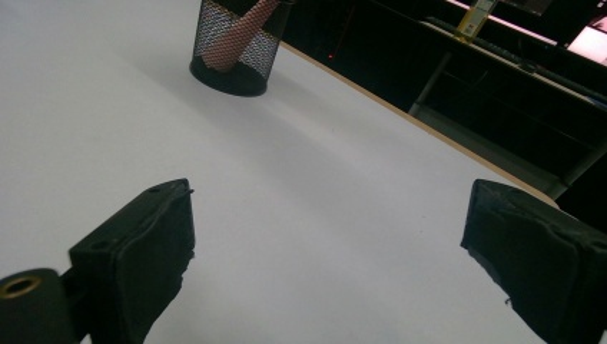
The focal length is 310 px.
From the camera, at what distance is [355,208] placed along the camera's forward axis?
0.752 feet

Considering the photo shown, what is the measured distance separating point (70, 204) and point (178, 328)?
0.09m

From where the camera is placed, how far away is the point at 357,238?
0.671 feet

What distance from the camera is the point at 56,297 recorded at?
0.05 meters

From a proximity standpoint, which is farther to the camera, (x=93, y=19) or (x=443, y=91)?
(x=443, y=91)

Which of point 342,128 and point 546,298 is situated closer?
point 546,298

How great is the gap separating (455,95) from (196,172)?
66.39 inches

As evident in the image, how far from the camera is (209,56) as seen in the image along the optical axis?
0.29 m

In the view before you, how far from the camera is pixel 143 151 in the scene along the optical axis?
0.20m

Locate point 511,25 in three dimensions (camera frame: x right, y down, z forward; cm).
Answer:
(89.5, -63.2, 131.6)

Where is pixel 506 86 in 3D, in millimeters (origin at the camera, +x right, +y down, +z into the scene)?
(978, -414, 1479)

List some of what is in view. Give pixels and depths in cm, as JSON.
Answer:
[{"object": "cup", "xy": [235, 43], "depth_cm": 28.2}]

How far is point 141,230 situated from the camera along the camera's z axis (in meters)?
0.07

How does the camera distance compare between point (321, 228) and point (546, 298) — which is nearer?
point (546, 298)

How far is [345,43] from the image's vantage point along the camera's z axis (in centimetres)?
192.5

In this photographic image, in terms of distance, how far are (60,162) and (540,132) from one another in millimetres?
1802

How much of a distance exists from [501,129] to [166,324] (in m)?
1.77

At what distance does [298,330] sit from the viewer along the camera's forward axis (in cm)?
14.2
